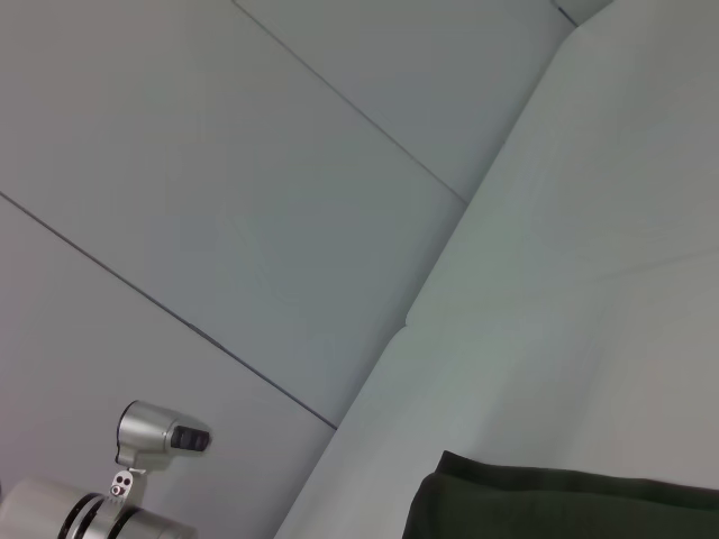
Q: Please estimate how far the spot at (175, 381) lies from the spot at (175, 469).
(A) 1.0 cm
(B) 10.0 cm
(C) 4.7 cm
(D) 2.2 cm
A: (B) 10.0 cm
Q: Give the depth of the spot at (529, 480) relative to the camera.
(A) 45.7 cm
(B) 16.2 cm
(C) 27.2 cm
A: (A) 45.7 cm
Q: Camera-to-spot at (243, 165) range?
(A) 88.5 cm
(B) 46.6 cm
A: (A) 88.5 cm
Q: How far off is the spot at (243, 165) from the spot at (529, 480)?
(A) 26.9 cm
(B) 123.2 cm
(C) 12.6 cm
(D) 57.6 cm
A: (D) 57.6 cm
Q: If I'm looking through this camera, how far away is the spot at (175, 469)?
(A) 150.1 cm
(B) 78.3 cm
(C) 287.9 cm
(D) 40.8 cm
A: (B) 78.3 cm
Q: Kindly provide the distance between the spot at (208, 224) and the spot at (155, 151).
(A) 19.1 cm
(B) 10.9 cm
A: (B) 10.9 cm
